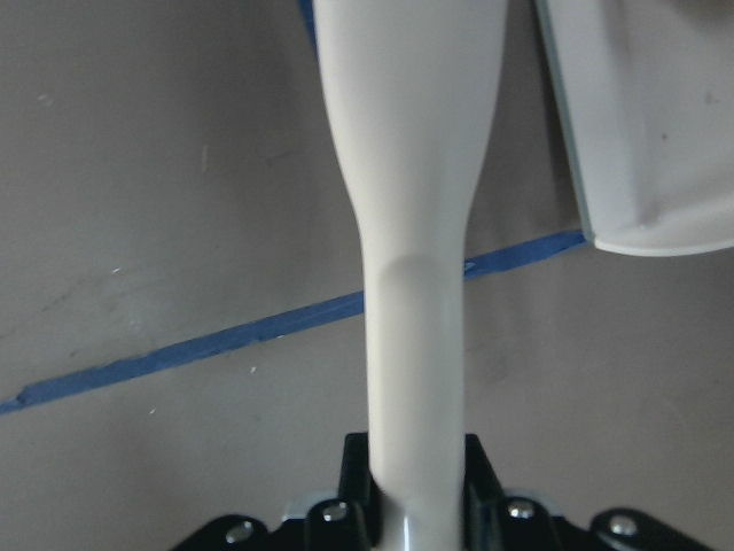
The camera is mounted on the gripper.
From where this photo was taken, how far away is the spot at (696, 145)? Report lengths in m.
0.218 m
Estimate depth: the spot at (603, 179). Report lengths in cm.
21.9 cm
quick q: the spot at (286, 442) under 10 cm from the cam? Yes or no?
No
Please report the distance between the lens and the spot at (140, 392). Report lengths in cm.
23.8 cm
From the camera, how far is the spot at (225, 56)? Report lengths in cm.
20.4 cm
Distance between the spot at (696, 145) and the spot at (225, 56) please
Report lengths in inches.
7.6 in
